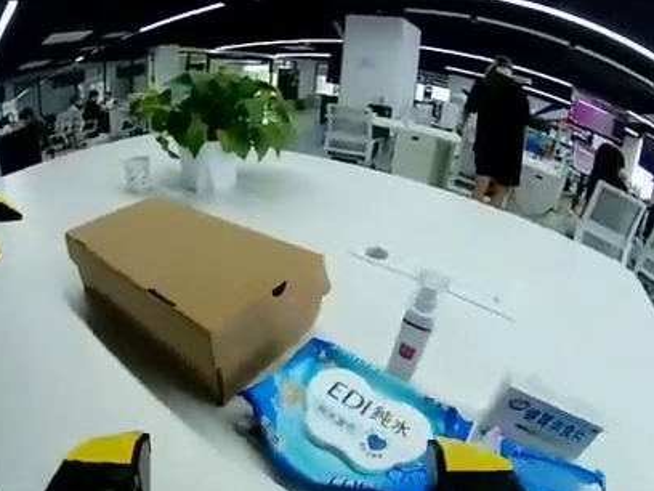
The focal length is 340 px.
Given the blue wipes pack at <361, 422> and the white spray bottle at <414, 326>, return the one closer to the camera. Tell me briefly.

The blue wipes pack is the nearer one.

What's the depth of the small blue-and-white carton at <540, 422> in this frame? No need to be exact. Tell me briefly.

Maybe 9 inches.

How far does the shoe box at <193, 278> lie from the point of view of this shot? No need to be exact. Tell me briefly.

Roughly 11 inches.

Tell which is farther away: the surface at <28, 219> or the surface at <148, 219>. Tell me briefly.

Probably the surface at <28, 219>.

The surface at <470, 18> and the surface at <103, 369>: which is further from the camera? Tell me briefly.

The surface at <470, 18>, by depth.

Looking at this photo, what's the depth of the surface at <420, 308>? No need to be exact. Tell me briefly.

I'd say 11 inches.

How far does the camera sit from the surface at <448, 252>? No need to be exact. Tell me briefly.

I'd say 24 inches.

